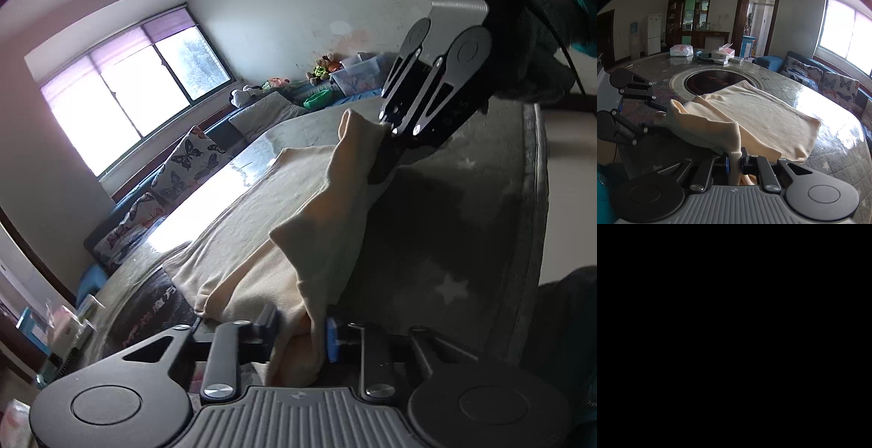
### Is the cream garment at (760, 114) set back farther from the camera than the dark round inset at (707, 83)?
No.

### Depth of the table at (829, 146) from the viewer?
I'd estimate 24.3 cm.

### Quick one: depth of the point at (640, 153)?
About 16.5 cm from the camera.

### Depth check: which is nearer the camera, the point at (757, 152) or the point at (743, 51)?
That's the point at (757, 152).

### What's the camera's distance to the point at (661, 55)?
That's 63.6 cm.

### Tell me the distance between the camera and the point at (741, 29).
The camera is 215.0 cm from the point at (741, 29).

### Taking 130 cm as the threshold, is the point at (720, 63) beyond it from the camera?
No.

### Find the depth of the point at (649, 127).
I'd estimate 17.6 cm.

